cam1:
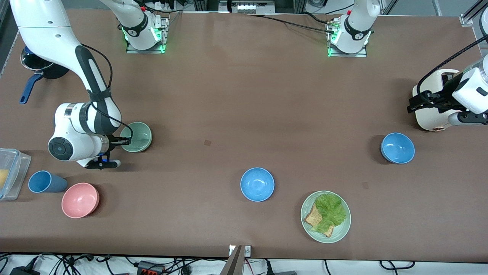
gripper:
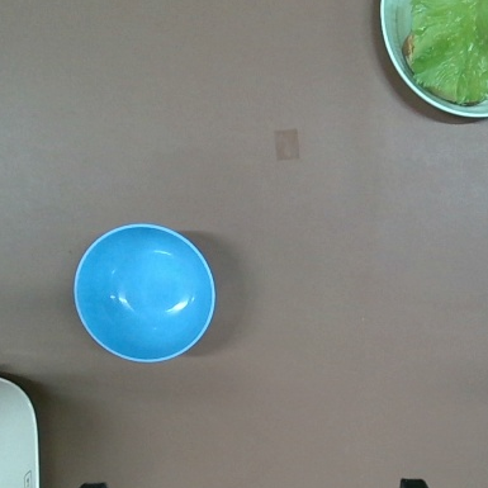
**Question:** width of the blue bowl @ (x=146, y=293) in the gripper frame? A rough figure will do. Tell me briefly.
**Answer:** Roughly 5in.

